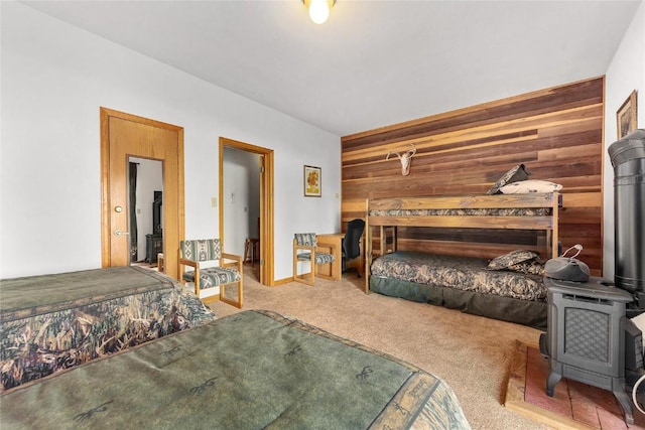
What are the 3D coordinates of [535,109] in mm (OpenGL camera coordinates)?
(2699, 1340, -3459)

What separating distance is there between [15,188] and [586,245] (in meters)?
5.51

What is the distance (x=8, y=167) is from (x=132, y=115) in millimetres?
1019

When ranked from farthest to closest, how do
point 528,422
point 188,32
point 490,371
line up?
point 188,32, point 490,371, point 528,422

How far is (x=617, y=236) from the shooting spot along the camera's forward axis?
1588 millimetres

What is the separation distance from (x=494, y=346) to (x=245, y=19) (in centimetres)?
335

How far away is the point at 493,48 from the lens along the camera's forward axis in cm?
254

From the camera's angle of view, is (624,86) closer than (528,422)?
No

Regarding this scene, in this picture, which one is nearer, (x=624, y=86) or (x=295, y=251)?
(x=624, y=86)

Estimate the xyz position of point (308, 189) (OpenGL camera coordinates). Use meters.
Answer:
(-0.23, 0.43, -4.70)

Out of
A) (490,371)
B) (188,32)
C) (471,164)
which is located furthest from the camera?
(471,164)

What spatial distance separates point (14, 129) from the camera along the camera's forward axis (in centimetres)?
206

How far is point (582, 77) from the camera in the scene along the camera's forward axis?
3057 mm

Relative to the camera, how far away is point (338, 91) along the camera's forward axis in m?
3.44

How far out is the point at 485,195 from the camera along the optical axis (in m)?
3.01

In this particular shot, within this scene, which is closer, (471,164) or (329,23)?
(329,23)

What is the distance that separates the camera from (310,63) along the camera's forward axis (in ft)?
9.21

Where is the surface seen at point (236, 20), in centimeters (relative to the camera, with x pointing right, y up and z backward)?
(-69, 155, -218)

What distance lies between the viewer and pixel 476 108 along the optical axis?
387 cm

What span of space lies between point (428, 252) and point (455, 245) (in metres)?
0.40

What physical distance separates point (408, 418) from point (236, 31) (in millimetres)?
2791

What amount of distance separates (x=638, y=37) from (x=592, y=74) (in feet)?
3.86

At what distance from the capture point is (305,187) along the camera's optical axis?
4641 millimetres
